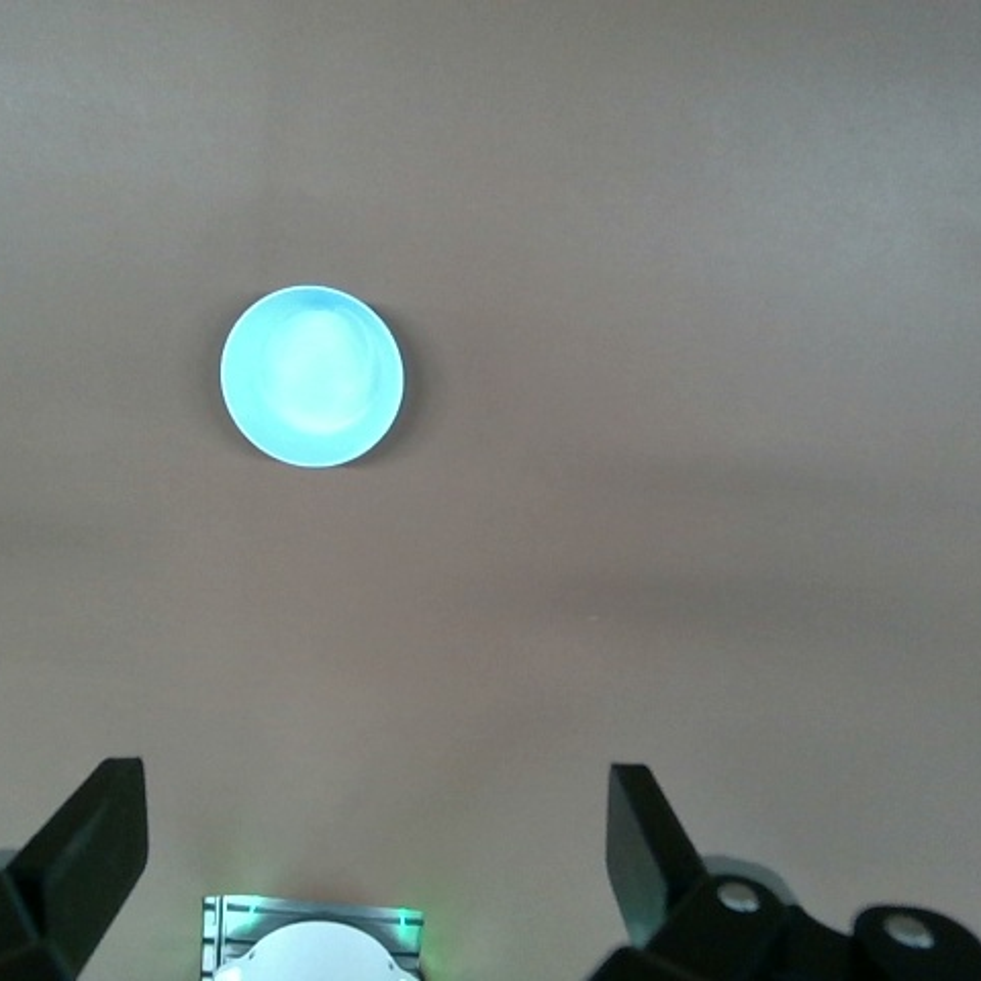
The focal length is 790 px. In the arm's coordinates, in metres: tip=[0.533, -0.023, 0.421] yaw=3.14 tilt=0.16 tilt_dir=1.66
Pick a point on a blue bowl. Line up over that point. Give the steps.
Blue bowl: pixel (311, 358)
Spot straight below the gripper: (406, 418)
Error right in the picture ≈ -0.065 m
Error up in the picture ≈ 0.045 m
Picture right, in the arm's axes = (cos(yaw), sin(yaw)) = (cos(3.14), sin(3.14)) = (-1.000, 0.002)
Picture up, in the arm's axes = (-sin(yaw), cos(yaw)) = (-0.002, -1.000)
Move = error right · picture right + error up · picture up = -0.065 · (-1.000, 0.002) + 0.045 · (-0.002, -1.000) = (0.065, -0.045) m
Target = tip + move = (0.533, -0.023) + (0.065, -0.045) = (0.598, -0.068) m
Distance to move = √(0.065² + (-0.045)²) = 0.079 m
Already lined up (within 0.02 m)? 0.079 ≥ 0.02, so no
